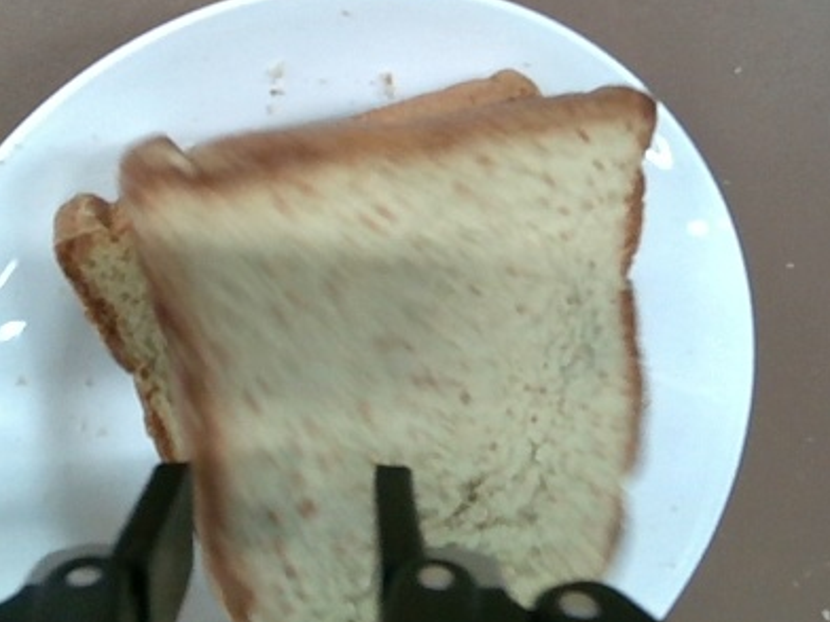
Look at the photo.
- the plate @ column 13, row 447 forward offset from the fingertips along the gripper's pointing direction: 3 cm
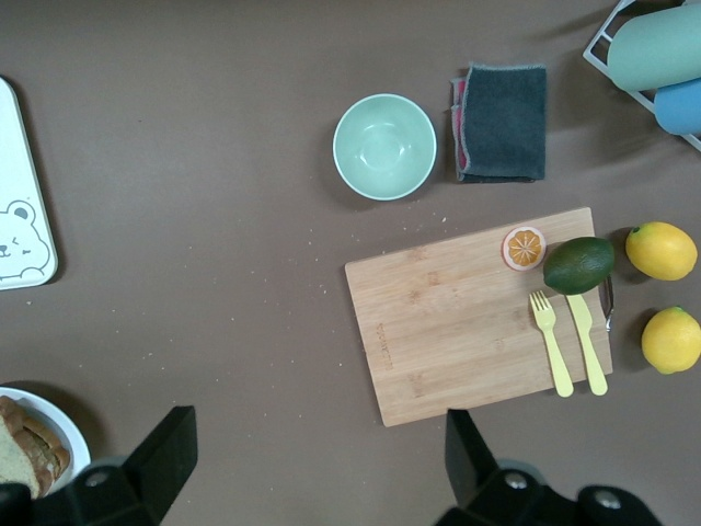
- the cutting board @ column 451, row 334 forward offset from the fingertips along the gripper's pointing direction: 40 cm
